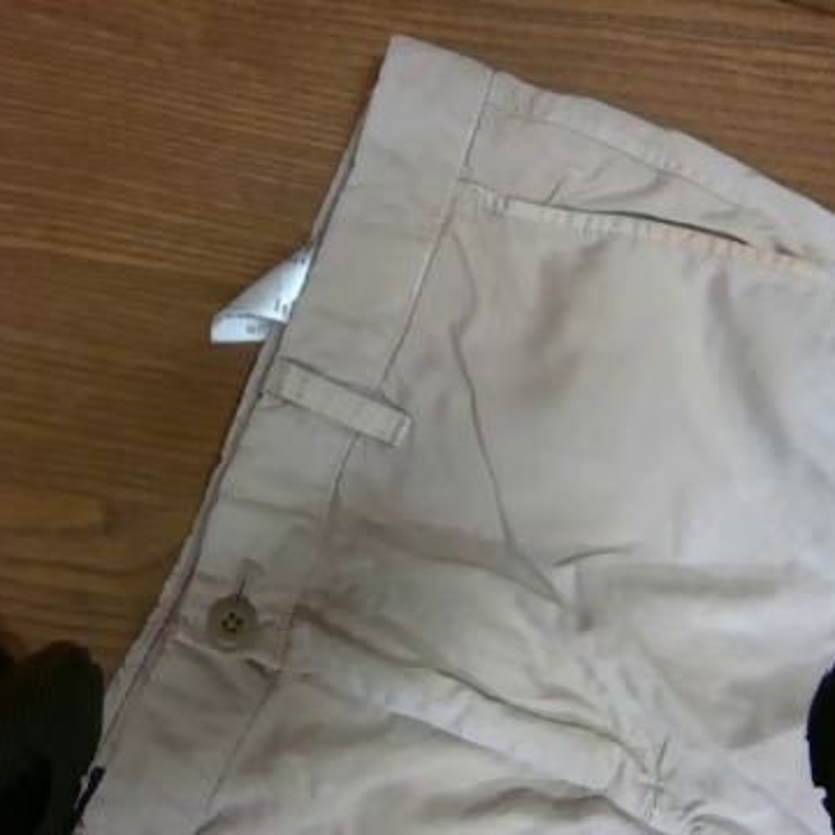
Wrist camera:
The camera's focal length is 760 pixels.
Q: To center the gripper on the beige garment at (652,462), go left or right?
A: Right.
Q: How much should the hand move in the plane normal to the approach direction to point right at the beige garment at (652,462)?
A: 7.7 cm to the right, 7.7 cm down.
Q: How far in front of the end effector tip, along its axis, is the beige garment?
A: ~19.6 cm.
